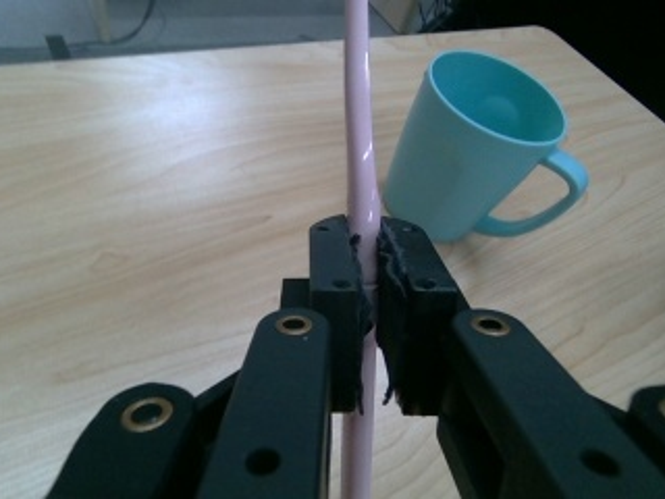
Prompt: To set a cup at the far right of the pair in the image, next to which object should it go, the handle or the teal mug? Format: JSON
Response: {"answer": "the handle"}

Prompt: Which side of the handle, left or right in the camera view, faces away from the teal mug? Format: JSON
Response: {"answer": "right"}

